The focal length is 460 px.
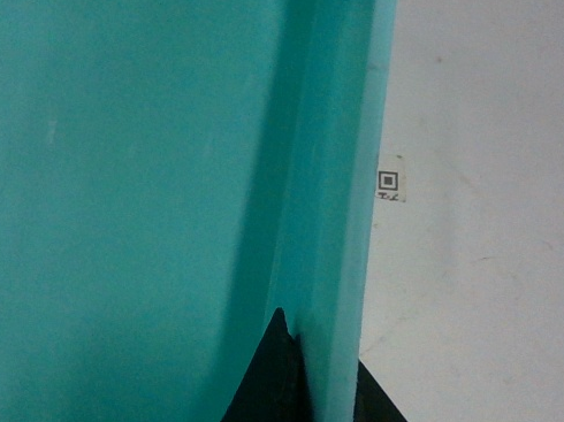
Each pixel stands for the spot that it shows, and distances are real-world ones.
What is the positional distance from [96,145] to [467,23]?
0.17 m

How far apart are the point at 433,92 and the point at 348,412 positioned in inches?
6.49

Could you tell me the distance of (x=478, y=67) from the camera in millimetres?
209

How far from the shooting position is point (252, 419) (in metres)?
0.07

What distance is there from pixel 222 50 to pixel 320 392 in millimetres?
151

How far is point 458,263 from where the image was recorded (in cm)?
17.9

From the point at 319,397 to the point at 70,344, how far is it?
0.386 ft

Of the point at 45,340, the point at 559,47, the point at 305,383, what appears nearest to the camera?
the point at 305,383

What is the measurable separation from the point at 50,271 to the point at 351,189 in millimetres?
128

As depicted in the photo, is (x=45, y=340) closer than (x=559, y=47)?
Yes

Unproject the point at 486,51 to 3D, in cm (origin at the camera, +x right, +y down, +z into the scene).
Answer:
(9.1, -7.2, 21.2)

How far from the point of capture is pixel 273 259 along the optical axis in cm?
16.8

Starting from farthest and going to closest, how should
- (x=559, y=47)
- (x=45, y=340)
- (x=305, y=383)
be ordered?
1. (x=559, y=47)
2. (x=45, y=340)
3. (x=305, y=383)

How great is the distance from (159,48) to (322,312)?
0.481ft

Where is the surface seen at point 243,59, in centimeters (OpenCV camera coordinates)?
(-1.6, -6.2, 18.7)

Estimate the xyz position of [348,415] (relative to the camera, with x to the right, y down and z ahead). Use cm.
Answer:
(1.0, 3.1, 6.8)

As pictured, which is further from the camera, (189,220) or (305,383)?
(189,220)

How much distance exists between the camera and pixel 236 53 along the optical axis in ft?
0.61

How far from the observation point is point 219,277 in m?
0.17

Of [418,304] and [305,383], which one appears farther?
[418,304]

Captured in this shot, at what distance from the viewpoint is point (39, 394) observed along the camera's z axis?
0.15m

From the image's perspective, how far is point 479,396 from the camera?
17.1cm

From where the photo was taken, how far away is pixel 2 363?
0.15m
